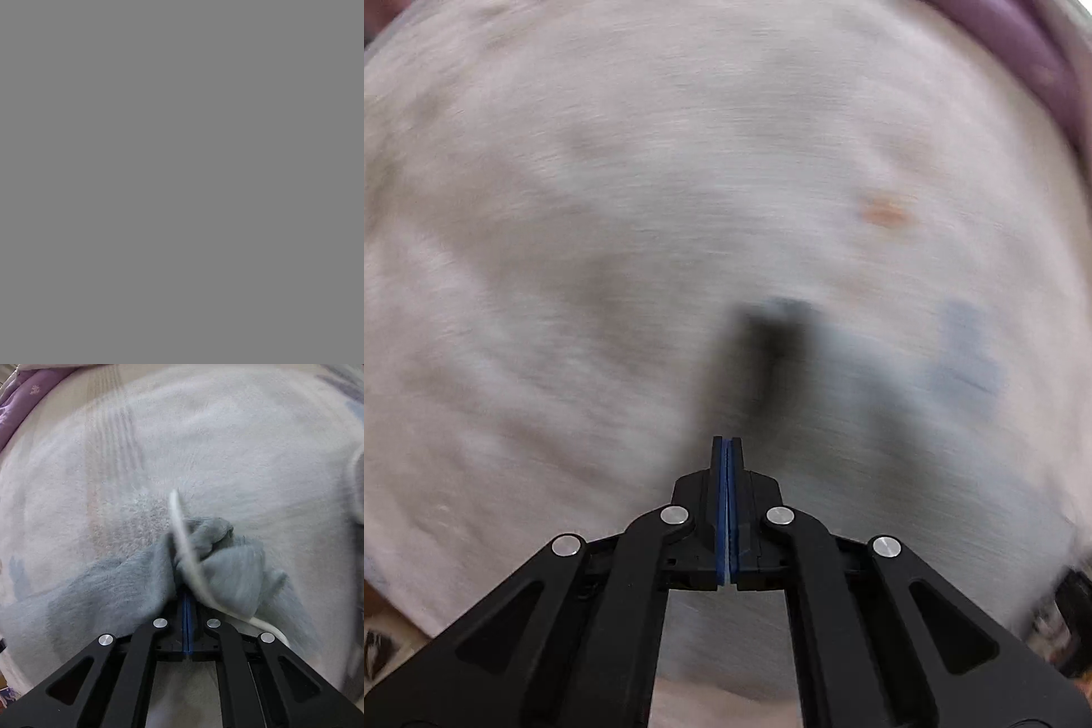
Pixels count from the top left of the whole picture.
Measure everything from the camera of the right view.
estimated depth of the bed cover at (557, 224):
19 centimeters
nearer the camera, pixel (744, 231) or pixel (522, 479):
pixel (522, 479)
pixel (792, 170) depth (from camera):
22 centimeters
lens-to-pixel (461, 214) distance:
18 centimeters
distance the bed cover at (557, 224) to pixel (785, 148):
17 centimeters
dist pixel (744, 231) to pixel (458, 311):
19 centimeters
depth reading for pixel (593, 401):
18 centimeters
